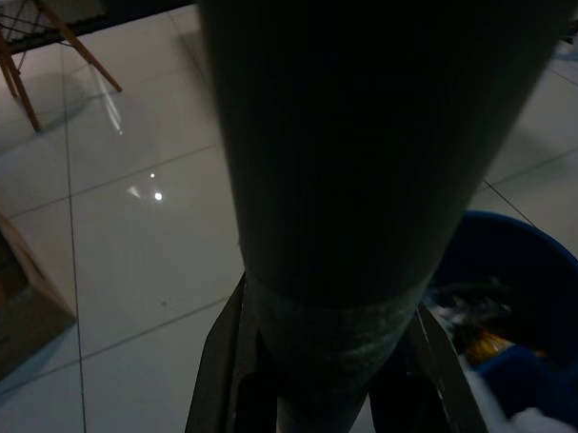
**Question:** I'm wondering how far the thick dark broom stick near (368,183) is from point (482,341). No need to be exact.
**Answer:** 27 inches.

**Question:** How far from point (457,36) is point (428,344)? No need to be exact.
**Answer:** 2 inches.

**Question:** Let me know the depth of the thick dark broom stick near (368,183). No need to be exact.
**Answer:** 2 inches.

